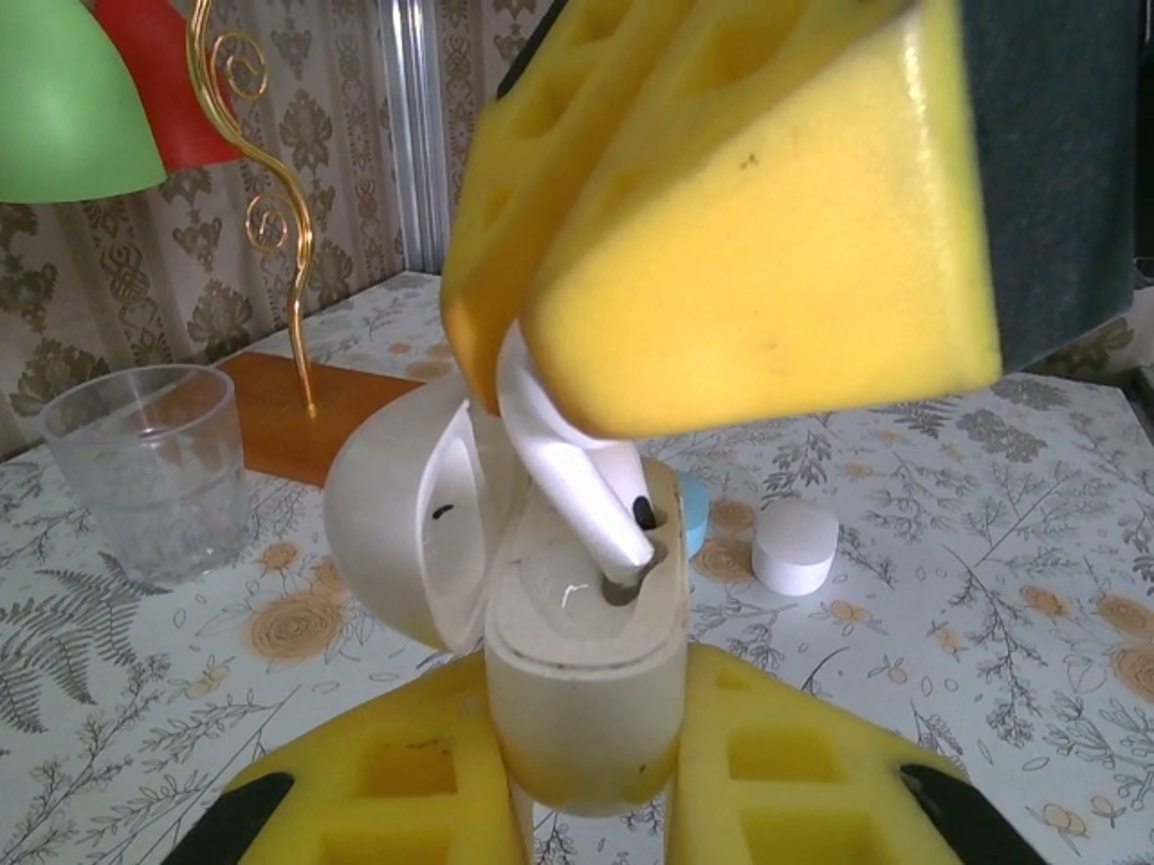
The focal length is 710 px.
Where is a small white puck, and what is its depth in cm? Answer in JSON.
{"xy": [796, 536], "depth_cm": 36.2}
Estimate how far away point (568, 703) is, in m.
0.06
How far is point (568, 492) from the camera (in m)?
0.07
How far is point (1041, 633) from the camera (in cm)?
33.8
